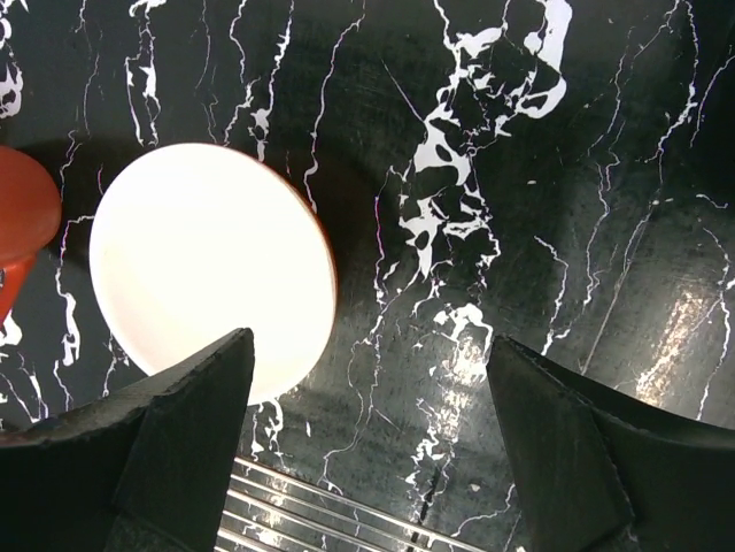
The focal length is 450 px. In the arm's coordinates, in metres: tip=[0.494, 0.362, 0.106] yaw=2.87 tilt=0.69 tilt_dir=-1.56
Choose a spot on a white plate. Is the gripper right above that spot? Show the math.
White plate: pixel (208, 247)
Spot straight below the gripper: (407, 283)
Offset right in the image ~ -0.097 m
Offset up in the image ~ 0.020 m
Image right, in the arm's axes = (cos(yaw), sin(yaw)) = (cos(2.87), sin(2.87)) = (-0.963, 0.268)
Image up, in the arm's axes = (-sin(yaw), cos(yaw)) = (-0.268, -0.963)
Move = offset right * image right + offset up * image up = -0.097 * (-0.963, 0.268) + 0.020 * (-0.268, -0.963) = (0.088, -0.045) m
Target = tip + move = (0.494, 0.362) + (0.088, -0.045) = (0.582, 0.317) m
Distance to move = sqrt(0.088**2 + (-0.045)**2) = 0.099 m
Lined up (within 0.02 m)? 0.099 >= 0.02, so no
